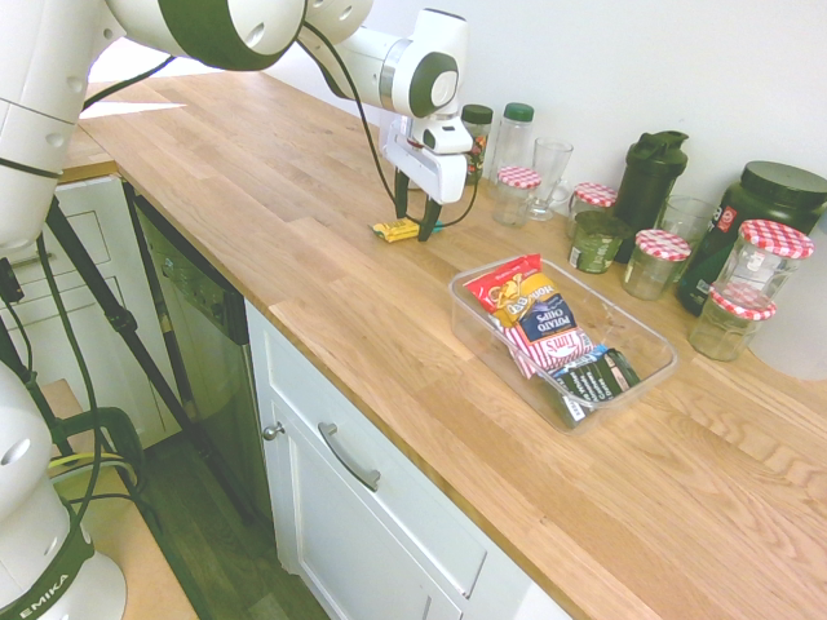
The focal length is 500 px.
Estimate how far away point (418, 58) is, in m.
0.638
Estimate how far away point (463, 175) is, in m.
0.774
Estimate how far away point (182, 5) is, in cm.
28.8
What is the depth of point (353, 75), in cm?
67.6
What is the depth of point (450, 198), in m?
0.785
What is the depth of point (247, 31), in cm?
30.4
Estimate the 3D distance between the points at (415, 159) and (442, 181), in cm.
9.2
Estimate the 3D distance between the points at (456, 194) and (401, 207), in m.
0.168
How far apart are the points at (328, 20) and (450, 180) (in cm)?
34.4
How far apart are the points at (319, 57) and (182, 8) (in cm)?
38.3
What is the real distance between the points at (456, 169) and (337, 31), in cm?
32.2
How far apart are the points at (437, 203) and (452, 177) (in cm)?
7.1
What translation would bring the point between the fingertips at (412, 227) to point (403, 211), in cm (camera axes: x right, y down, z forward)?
-1.7, -3.4, 1.7
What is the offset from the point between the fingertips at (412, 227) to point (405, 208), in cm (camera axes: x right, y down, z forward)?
-1.4, -3.8, 1.5
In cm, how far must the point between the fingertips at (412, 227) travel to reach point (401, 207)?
4.6
